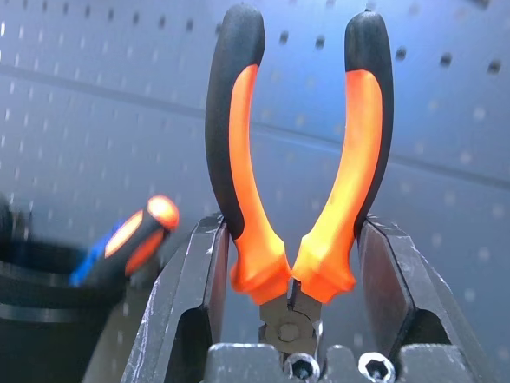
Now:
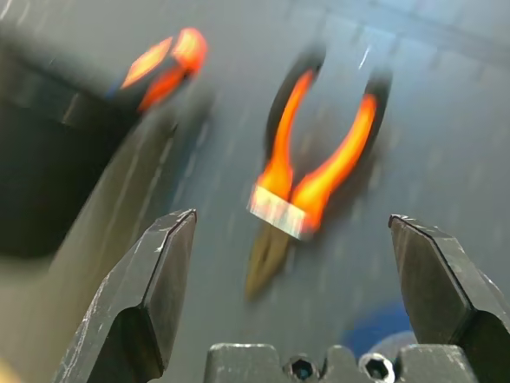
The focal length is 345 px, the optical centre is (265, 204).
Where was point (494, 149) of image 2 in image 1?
[484, 258]
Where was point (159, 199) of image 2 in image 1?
hidden
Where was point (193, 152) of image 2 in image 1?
hidden
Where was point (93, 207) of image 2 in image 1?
hidden
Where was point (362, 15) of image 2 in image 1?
[330, 133]
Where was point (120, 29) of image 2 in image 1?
[96, 160]
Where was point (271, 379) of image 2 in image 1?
on the gripper
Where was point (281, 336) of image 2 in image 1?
out of view
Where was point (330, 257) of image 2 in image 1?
hidden
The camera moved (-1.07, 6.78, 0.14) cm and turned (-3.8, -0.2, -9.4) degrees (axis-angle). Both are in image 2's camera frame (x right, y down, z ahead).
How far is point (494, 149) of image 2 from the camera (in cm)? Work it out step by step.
Match in image 1: (484, 258)
Lens distortion: small
Without the rotation = (484, 258) rotated by (3.8, 0.2, 9.4) degrees = (473, 270)
Disparity in y = 270 − 149 = 121 px
Pixels from centre = 270 − 204 = 66 px
Depth = (focal length × move down − pixels from centre × move ahead) ÷ disparity = (345 × 6.78 − 66 × 0.14) ÷ 121 = (2339.1 − 9.24) ÷ 121 = 2329.86 ÷ 121 = 19.3 cm
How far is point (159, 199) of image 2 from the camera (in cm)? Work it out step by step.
Match in image 1: hidden, so can't triangulate
Depth ≈ 27.1 cm
